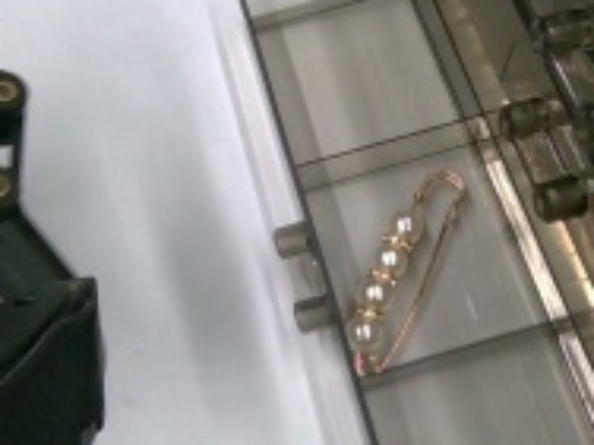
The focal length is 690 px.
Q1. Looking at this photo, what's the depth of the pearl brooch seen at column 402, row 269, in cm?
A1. Roughly 23.0 cm.

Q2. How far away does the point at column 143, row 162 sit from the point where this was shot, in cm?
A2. Estimated at 25.3 cm.

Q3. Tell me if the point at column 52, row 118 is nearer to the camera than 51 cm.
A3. yes

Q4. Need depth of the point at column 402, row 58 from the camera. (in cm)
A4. That's 26.6 cm.

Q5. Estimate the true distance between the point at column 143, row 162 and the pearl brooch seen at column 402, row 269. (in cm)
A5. Close to 10.2 cm.

